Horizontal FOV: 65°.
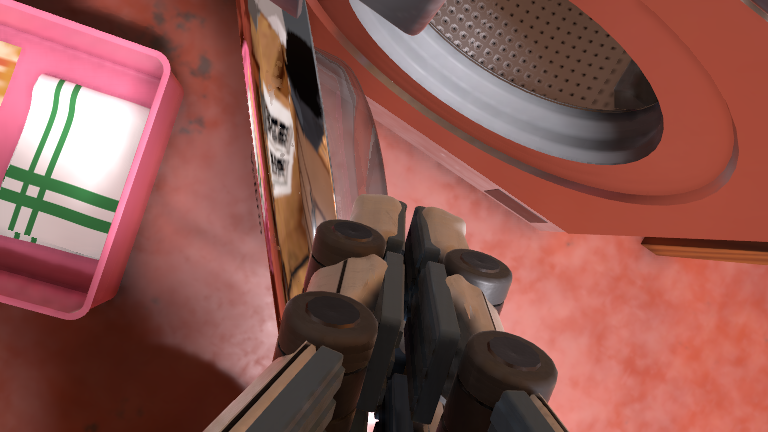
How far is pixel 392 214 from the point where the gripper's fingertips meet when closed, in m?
0.025

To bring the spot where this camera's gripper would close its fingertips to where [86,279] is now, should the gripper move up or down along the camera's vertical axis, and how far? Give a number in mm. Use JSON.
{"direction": "down", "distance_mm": 73}

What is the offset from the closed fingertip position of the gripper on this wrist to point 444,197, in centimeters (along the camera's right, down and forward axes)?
(10.2, -5.6, 88.5)

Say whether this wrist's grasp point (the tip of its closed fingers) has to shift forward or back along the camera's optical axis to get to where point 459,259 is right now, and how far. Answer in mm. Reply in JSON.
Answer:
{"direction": "back", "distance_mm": 21}

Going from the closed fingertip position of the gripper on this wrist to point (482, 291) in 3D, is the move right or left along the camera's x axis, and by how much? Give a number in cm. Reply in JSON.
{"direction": "right", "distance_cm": 1.9}

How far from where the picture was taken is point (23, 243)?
91.2 cm

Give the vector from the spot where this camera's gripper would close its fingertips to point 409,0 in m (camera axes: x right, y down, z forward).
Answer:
(0.009, -0.110, 0.092)

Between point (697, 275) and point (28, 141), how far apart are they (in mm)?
1157

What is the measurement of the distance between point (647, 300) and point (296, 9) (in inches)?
40.43

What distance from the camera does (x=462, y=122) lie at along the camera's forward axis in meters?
0.779

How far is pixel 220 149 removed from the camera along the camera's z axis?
3.174 feet

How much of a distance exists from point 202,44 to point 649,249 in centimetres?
85.1

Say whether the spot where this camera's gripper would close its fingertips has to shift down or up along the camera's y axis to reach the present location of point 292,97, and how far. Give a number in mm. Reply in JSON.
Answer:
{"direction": "up", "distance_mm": 90}

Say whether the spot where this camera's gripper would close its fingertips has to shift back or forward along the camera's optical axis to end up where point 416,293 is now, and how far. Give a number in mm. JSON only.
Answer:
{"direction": "back", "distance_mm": 21}

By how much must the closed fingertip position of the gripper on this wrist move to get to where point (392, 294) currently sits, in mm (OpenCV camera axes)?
(0, -10, -41)

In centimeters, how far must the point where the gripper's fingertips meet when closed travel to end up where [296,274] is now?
19.9

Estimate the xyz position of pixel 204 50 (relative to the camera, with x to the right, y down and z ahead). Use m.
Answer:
(-0.287, -0.265, 0.964)

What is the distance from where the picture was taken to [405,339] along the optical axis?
12.4 centimetres

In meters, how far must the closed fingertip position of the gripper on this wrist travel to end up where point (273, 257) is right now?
0.210

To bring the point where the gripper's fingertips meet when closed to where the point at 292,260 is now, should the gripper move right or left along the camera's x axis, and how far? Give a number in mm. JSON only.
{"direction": "left", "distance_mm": 52}
